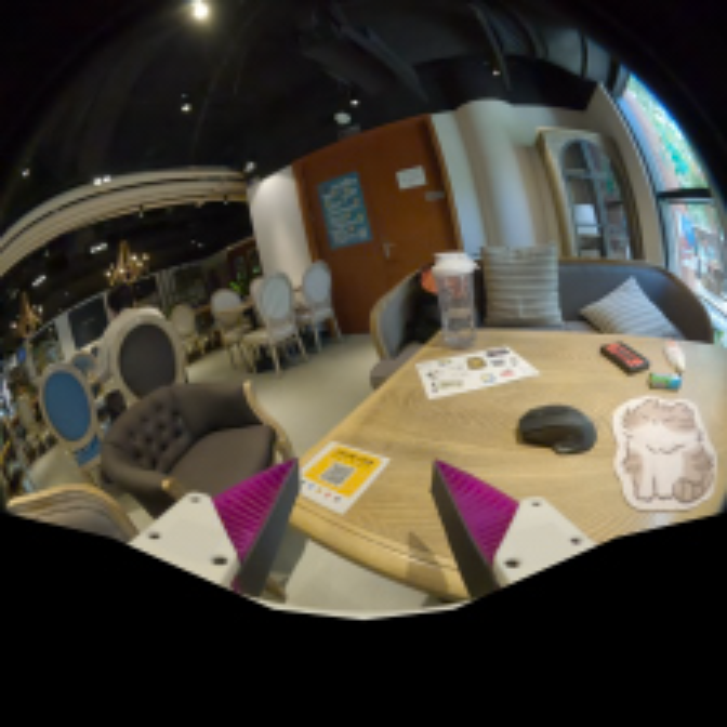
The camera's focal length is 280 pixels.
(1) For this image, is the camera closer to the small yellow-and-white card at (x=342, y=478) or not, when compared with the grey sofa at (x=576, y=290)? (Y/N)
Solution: Y
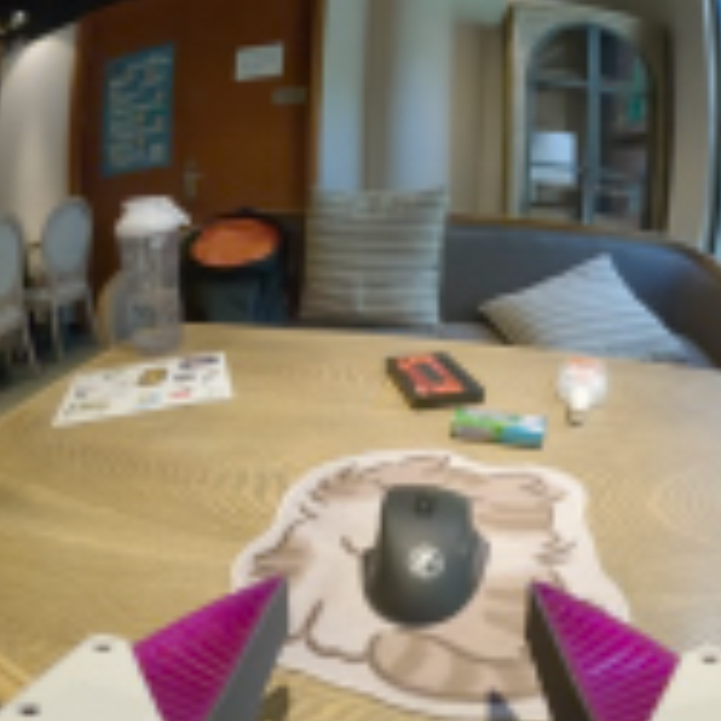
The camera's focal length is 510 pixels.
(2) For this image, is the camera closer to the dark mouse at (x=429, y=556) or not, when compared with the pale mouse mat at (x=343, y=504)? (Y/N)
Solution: Y
